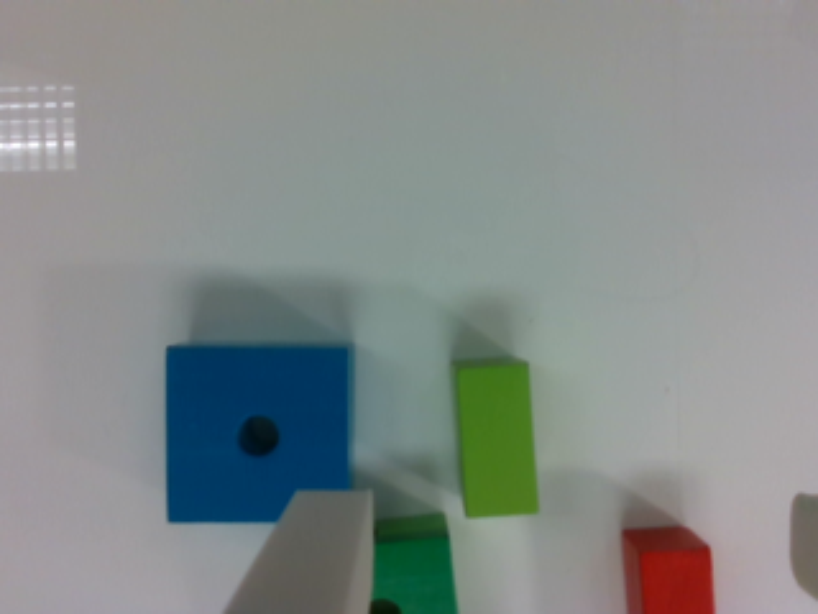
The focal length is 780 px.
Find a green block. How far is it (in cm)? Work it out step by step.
Location: (499, 459)
Endpoints: (491, 362), (502, 516)
Size in the image = sqrt((502 - 491)**2 + (516 - 362)**2) = 154 px
Real size ~ 6.0 cm
Depth = focal length * real size / size in the image = 780 * 6.0 / 154 = 30.4 cm
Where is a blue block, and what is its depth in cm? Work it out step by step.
Location: (228, 390)
Endpoints: (167, 433), (348, 433)
Size in the image = 348 - 167 = 181 px
Real size ~ 7.0 cm
Depth = focal length * real size / size in the image = 780 * 7.0 / 181 = 30.2 cm
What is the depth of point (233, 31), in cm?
32.4
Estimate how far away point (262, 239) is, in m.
0.33
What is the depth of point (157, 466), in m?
0.33
